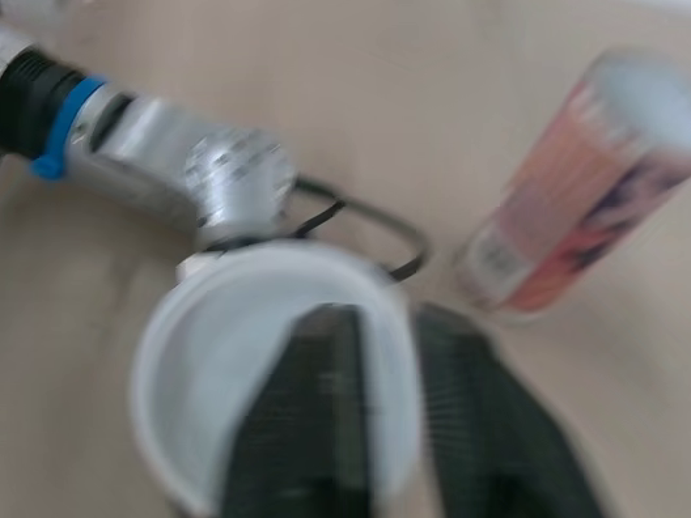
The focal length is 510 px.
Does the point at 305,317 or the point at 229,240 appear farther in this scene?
the point at 229,240

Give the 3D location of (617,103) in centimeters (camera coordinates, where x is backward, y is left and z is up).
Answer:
(-20.0, -10.4, 6.0)

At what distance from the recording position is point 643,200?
0.705ft

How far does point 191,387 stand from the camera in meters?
0.132

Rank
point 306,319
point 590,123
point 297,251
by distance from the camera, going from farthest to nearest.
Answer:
point 590,123, point 297,251, point 306,319

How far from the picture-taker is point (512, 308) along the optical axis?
12.05 inches

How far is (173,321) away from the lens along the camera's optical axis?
13.1 centimetres

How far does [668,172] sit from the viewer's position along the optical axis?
20.0 centimetres

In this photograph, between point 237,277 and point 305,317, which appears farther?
point 237,277

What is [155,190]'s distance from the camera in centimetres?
24.3

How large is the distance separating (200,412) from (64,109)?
0.176 meters

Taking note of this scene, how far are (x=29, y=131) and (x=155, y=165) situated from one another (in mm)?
63

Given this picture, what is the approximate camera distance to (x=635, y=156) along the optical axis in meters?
0.198

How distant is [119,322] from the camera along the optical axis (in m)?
0.263

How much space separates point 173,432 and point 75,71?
200 millimetres

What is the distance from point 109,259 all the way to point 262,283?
18.0 centimetres

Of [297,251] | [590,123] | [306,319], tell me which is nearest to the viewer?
[306,319]

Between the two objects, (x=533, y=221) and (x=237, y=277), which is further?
(x=533, y=221)

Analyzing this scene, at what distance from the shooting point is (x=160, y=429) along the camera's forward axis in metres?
0.125

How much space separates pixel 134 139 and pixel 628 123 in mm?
207

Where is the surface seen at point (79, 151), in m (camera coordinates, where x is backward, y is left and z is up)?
(-0.237, 0.125, 0.050)

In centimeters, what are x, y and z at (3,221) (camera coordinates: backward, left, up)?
(-27.9, 19.0, 2.1)

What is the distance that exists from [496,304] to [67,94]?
25.4cm
